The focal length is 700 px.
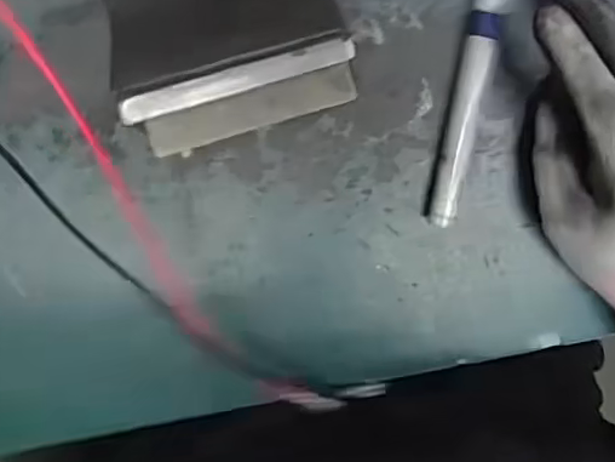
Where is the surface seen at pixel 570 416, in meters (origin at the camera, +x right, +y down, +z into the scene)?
(0.183, 0.127, 0.492)

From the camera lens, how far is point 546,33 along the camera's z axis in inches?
11.82

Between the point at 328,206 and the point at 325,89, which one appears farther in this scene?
the point at 328,206

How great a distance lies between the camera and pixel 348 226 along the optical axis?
1.264ft

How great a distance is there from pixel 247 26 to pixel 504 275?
201mm

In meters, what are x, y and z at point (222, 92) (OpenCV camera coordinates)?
(-0.036, -0.058, 0.292)

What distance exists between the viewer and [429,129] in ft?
1.235

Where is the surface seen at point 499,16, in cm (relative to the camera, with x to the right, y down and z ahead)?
(10.0, -11.2, 35.1)

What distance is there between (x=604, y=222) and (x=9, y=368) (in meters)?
0.317

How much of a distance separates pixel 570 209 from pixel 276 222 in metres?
0.154

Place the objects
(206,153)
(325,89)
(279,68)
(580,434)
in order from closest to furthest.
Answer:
(279,68) < (325,89) < (206,153) < (580,434)

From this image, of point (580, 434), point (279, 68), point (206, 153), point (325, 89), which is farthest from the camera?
point (580, 434)

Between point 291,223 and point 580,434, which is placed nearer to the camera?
point 291,223

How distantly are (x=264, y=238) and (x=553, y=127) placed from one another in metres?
0.165

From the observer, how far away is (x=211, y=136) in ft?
1.108

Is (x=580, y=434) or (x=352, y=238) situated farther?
(x=580, y=434)

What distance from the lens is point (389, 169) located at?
1.250ft

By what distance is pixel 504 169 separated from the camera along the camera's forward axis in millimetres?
383

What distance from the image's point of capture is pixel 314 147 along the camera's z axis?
37.4 centimetres

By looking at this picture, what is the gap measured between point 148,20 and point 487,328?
24.7cm

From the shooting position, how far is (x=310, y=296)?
392 millimetres

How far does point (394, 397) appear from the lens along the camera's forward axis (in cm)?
39.0

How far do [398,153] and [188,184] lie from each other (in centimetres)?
11.5
